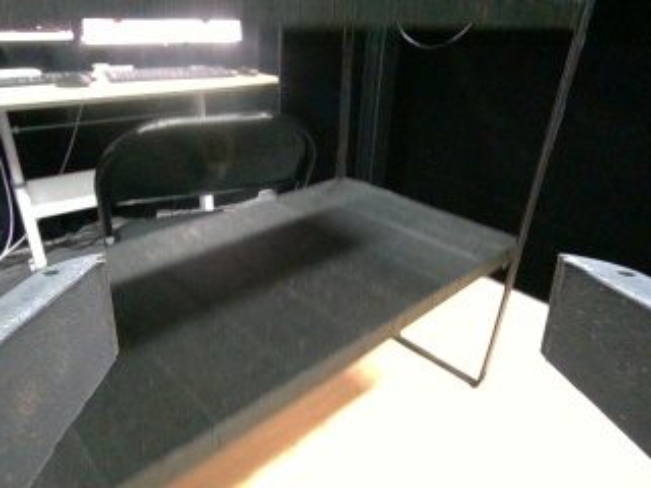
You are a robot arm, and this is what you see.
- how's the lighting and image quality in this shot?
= high contrast, a bit grainy, with blown-out bright areas
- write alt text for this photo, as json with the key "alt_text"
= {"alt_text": "view between two gripper jaws of an empty dark shelf on a thin metal frame, with a black chair and a desk with keyboards behind it"}
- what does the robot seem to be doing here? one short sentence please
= the open gripper seems to be facing an empty dark shelf, with no clear task under way.
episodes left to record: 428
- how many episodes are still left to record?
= 428 episodes
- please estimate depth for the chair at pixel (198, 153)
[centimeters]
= 62.3
